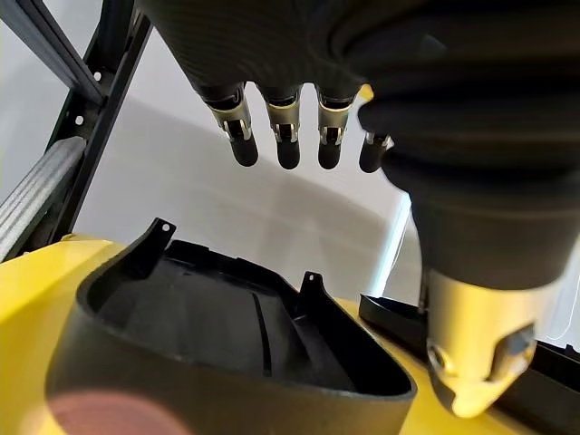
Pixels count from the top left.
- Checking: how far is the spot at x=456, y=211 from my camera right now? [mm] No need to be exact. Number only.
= 57
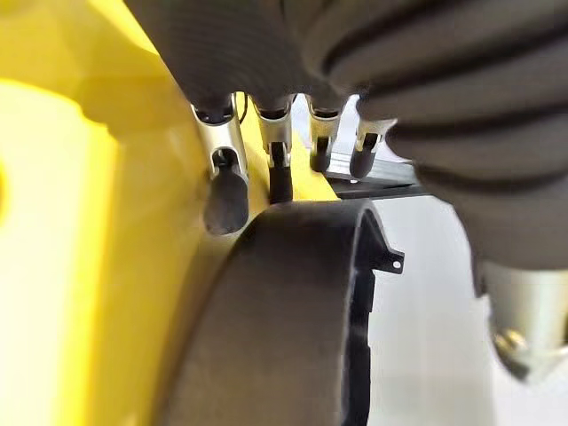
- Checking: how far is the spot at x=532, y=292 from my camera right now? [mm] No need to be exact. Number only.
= 71
